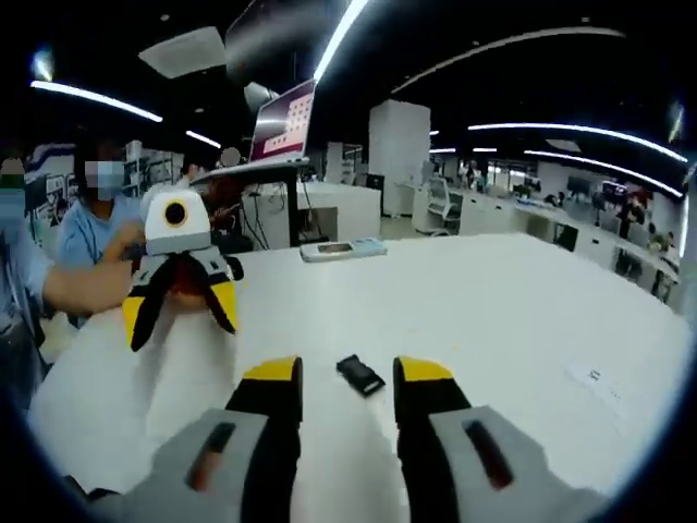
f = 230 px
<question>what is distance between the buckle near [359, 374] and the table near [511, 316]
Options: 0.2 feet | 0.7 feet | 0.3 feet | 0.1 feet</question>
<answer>0.7 feet</answer>
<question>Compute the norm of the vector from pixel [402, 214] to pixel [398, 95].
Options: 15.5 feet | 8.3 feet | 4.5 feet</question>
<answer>8.3 feet</answer>
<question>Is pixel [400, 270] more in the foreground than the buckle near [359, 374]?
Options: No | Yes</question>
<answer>No</answer>
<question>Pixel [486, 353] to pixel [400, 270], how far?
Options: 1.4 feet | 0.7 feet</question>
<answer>0.7 feet</answer>
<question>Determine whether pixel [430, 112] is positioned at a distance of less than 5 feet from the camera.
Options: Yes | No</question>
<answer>No</answer>
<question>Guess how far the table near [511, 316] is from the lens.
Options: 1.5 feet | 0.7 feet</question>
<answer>0.7 feet</answer>
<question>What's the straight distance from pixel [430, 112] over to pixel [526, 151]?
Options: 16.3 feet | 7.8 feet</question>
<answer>7.8 feet</answer>
